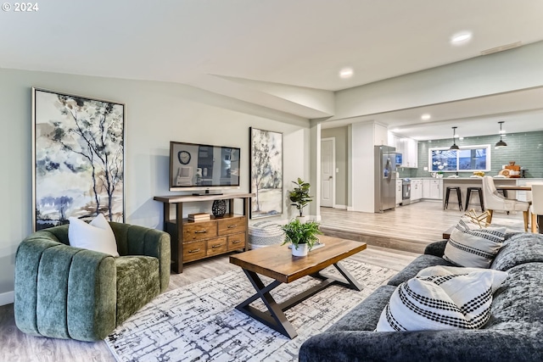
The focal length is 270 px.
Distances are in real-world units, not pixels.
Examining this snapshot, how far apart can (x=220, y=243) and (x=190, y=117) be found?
1805mm

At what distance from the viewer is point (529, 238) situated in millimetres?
1864

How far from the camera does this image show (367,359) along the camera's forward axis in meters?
0.87

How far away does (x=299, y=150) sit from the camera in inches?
226

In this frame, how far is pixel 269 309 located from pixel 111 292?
115cm

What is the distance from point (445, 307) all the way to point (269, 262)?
1.43 m

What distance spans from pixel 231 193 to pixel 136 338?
2.41 metres

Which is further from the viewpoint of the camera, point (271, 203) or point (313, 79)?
point (271, 203)

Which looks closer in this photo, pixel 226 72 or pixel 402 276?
pixel 402 276

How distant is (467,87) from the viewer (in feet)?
12.9

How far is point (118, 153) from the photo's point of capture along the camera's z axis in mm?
3174

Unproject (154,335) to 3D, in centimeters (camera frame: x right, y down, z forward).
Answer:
(-84, 111, 197)

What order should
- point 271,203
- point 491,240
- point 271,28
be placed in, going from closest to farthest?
point 491,240 → point 271,28 → point 271,203

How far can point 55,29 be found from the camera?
1969 millimetres

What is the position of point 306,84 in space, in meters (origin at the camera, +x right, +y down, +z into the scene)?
(0.58, -1.59, 4.51)

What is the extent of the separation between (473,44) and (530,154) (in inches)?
304

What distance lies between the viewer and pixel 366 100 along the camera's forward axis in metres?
5.02

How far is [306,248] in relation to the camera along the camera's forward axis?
2365 millimetres

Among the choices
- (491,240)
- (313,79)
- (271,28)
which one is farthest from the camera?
(313,79)

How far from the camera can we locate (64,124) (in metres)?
2.80

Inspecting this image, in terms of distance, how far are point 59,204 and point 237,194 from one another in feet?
6.62

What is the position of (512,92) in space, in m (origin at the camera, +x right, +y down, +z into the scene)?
(3.29, -1.20, 3.74)

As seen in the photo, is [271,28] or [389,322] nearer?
[389,322]
